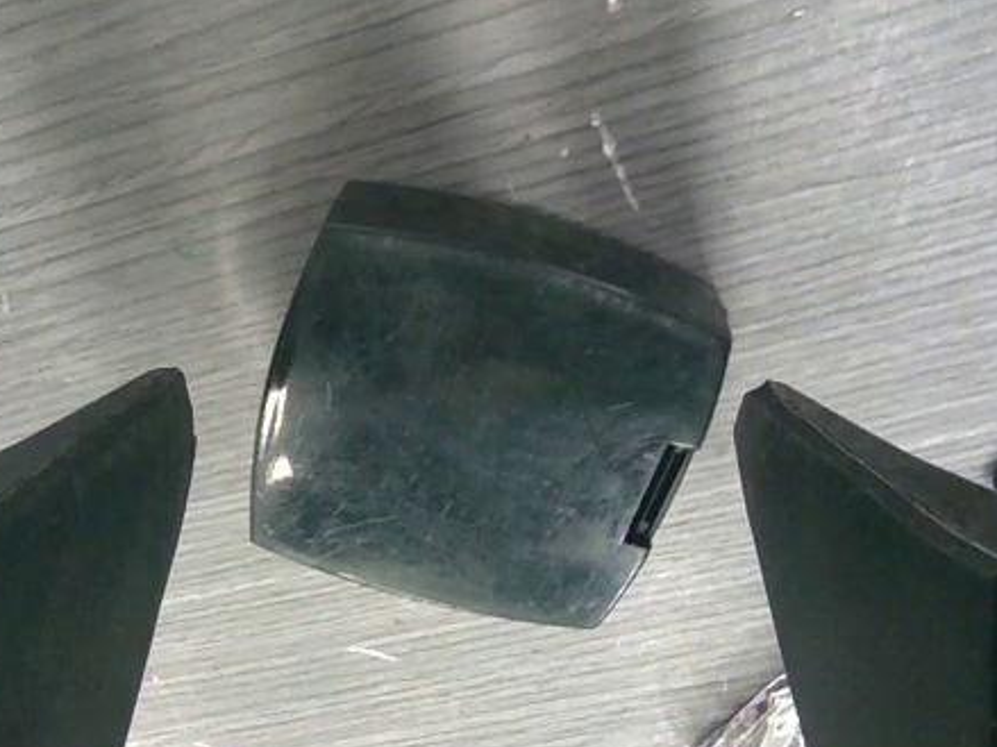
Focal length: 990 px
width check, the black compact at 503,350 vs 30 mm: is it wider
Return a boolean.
true

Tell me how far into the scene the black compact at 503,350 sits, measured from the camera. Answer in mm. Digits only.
137

